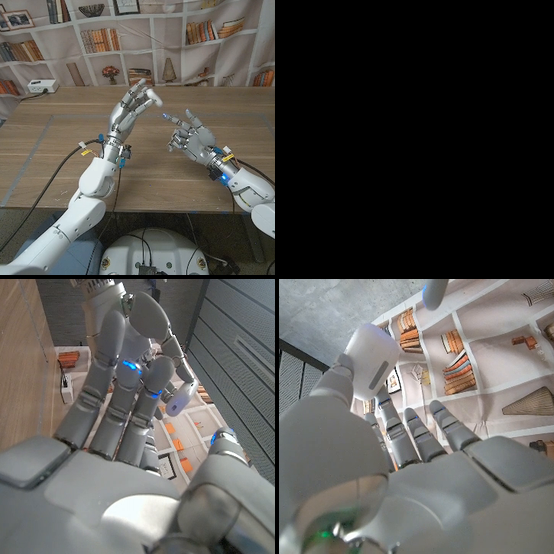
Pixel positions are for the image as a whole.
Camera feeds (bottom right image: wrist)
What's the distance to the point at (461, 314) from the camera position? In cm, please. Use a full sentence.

The point at (461, 314) lies at roughly 74.0 cm from the camera.

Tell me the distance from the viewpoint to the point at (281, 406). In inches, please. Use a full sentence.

The estimated depth of the point at (281, 406) from the camera is 43.7 in.

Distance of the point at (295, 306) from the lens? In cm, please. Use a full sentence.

In this image, the depth of the point at (295, 306) is roughly 91.6 cm.

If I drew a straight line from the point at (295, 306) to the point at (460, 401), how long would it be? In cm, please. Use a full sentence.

The distance from the point at (295, 306) to the point at (460, 401) is 106.8 cm.

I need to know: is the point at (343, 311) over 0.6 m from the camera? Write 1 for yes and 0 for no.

1

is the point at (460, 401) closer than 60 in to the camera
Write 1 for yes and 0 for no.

1

